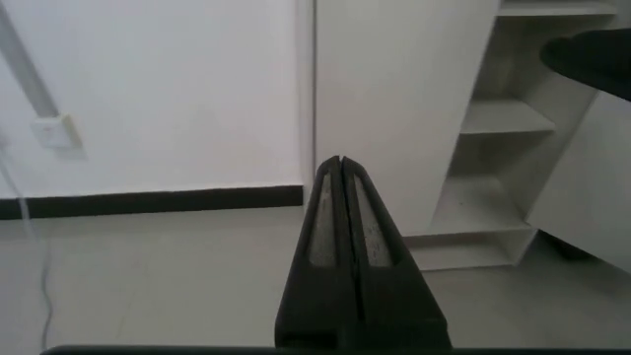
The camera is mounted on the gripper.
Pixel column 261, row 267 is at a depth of 68.9cm.
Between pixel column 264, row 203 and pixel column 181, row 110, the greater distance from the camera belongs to pixel column 264, row 203.
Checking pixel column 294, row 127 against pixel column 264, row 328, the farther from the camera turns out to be pixel column 294, row 127.
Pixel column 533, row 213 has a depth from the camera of 62.2cm.
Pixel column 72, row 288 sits 65.3cm from the camera.
